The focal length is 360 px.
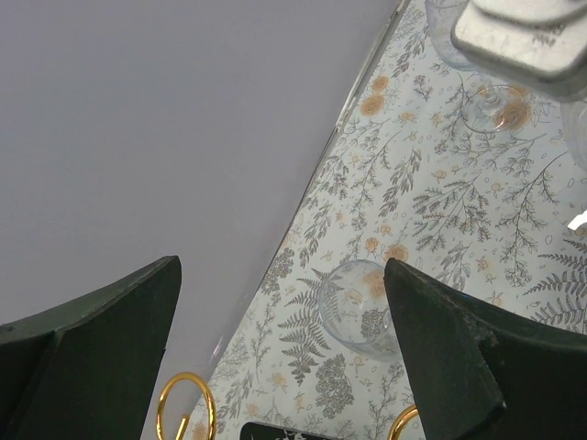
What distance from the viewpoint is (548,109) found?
418mm

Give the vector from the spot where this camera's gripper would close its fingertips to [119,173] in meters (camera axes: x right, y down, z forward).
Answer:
(-0.182, -0.073, 0.244)

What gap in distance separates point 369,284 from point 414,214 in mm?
109

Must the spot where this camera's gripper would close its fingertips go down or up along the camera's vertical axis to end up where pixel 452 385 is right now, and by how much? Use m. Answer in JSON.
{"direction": "down", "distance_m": 0.023}

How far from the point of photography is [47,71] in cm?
32.3

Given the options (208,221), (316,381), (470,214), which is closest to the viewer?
(470,214)

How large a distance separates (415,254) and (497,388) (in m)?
0.392

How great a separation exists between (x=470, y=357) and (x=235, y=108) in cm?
44.2

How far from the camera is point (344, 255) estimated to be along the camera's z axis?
1.653ft

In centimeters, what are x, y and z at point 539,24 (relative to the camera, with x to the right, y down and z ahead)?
(7.4, -5.8, 10.3)

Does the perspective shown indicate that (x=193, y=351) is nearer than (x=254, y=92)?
No

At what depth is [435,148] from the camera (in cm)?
48.3

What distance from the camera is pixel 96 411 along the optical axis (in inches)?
3.32

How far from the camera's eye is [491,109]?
0.455 metres

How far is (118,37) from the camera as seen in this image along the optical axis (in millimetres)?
354

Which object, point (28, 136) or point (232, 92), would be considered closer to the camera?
point (28, 136)

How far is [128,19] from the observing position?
35.6 centimetres

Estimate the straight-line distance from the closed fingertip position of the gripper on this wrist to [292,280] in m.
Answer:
0.396

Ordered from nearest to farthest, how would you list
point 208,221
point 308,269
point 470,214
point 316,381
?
point 470,214 → point 316,381 → point 208,221 → point 308,269

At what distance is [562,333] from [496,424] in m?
0.024

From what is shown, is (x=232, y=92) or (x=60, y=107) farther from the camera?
(x=232, y=92)

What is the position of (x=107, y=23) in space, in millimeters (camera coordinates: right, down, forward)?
(-173, -194, 344)

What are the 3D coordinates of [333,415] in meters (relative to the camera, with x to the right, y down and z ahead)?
(0.057, 0.232, 0.431)

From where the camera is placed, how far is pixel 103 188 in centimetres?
38.6

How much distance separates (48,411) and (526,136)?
50.2 centimetres

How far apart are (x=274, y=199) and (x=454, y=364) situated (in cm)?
48.7

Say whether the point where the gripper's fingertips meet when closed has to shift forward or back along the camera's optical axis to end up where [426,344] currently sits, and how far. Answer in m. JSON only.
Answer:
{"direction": "back", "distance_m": 0.043}
